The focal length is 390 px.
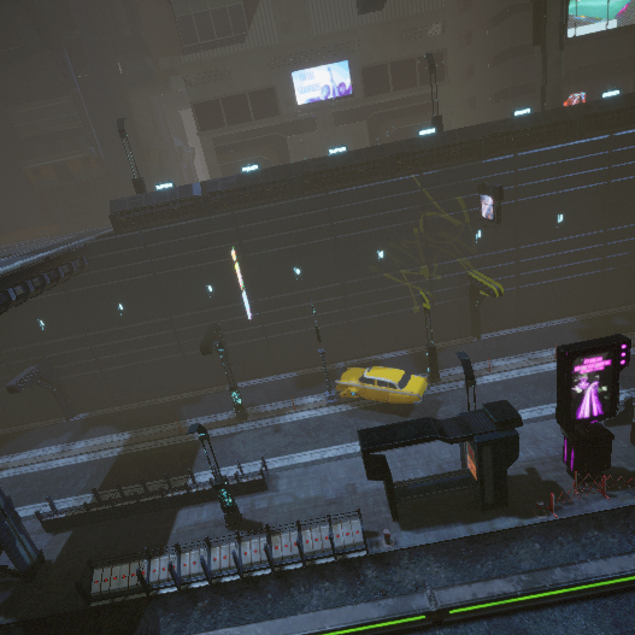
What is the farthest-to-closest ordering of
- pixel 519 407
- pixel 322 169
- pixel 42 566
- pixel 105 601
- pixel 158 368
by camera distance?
pixel 158 368 → pixel 322 169 → pixel 519 407 → pixel 42 566 → pixel 105 601

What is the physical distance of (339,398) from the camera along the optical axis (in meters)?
24.3

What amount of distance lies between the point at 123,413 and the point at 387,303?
20150 millimetres

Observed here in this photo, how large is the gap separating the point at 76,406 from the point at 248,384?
42.6 feet

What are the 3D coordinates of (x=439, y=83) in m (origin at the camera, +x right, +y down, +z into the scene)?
(11.36, -21.89, 35.06)

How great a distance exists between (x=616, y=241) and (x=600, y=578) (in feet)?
72.1

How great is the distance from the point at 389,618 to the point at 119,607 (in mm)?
10035

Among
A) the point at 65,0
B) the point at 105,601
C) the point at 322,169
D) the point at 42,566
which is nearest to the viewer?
the point at 105,601

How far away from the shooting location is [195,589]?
15.0m

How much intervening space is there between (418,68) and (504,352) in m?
27.2

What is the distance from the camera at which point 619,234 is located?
25958 millimetres

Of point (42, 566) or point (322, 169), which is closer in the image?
point (42, 566)

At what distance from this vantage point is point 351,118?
118 feet

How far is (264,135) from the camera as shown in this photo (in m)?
35.9

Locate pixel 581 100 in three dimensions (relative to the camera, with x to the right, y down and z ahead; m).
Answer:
(22.65, -18.68, 32.44)

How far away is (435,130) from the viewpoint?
24822 mm

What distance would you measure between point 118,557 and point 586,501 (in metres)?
18.1

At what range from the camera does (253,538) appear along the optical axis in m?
16.4

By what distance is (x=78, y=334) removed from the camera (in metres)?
26.7

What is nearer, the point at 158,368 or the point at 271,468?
the point at 271,468

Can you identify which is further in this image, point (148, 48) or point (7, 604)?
point (148, 48)

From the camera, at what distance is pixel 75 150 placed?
34147 millimetres

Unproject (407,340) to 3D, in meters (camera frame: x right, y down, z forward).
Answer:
(6.56, 1.59, 28.22)
